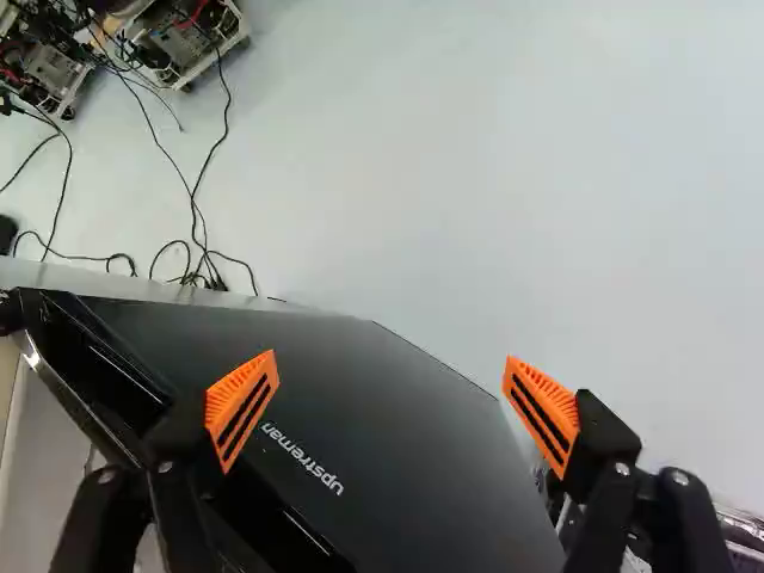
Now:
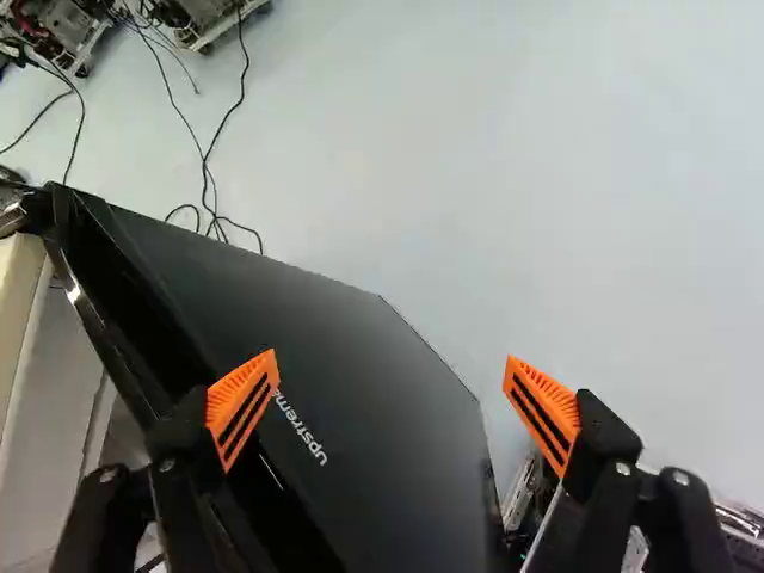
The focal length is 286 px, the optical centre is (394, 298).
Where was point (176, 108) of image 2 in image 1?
[160, 147]
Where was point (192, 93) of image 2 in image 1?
[177, 131]
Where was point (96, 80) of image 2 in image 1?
[81, 121]
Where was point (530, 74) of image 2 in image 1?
[504, 94]
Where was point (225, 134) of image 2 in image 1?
[210, 169]
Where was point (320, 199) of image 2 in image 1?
[308, 228]
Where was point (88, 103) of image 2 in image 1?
[76, 144]
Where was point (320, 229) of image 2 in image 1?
[310, 258]
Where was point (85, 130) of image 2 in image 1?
[73, 170]
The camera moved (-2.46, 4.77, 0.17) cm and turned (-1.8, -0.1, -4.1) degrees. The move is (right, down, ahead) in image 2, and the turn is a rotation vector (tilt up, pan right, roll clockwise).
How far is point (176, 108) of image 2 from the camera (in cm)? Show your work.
Match in image 1: (160, 147)
Lens distortion: small
Without the rotation = (160, 147) rotated by (1.8, 0.1, 4.1) degrees = (168, 119)
Shift in y = 119 - 108 = 11 px
Pixels from centre = 119 - 298 = -179 px
Depth = (focal length · move down - pixels from centre · move ahead) / shift = (286 · 4.77 - (-179) · 0.17) / 11 = (1364.22 - (-30.43)) / 11 = 1394.65 / 11 = 126.8 cm
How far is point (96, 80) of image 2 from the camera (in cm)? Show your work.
Match in image 1: (81, 121)
Lens distortion: too large to triangulate
Depth ≈ 145.8 cm
